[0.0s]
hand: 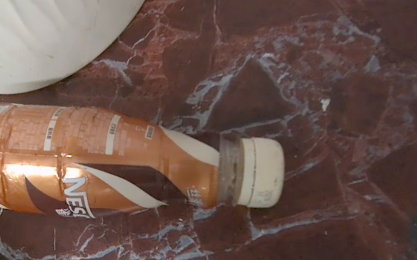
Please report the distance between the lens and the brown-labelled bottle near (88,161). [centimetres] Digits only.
15.4
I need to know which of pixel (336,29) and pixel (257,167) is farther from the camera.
pixel (336,29)
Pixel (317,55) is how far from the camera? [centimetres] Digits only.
22.4
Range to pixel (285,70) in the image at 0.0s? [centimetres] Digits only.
22.2
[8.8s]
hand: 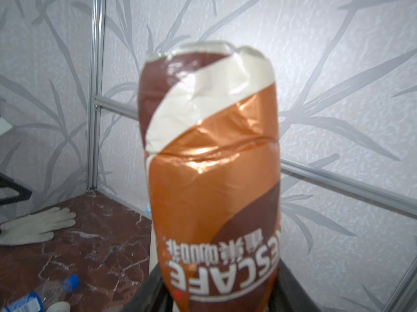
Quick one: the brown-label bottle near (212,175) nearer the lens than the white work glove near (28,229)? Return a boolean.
true
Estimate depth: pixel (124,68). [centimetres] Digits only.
71.9
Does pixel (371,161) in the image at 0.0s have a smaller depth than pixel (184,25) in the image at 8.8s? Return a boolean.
true
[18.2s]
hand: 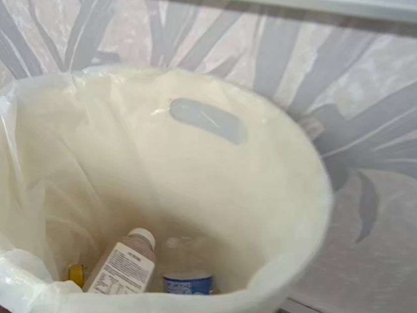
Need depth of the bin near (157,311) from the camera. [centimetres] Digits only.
16.7
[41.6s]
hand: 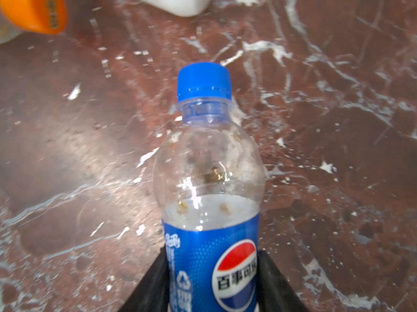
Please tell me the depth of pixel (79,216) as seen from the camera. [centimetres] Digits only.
14.8
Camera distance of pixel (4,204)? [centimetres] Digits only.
14.4
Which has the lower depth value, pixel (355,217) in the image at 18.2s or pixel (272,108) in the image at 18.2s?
pixel (272,108) in the image at 18.2s
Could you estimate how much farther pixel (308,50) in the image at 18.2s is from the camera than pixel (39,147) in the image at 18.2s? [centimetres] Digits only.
6.4
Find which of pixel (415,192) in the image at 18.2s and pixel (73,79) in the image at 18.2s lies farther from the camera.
pixel (415,192) in the image at 18.2s
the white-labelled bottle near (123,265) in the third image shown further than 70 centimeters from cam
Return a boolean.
false
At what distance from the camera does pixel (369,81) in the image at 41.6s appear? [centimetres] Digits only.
15.8
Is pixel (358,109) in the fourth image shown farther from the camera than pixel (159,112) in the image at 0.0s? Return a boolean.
false
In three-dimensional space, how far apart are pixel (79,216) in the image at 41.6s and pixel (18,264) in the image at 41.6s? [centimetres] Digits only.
6.3
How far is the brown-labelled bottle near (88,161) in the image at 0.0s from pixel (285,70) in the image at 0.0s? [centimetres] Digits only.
12.5
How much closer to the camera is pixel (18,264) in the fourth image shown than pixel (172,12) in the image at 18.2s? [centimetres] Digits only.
23.5
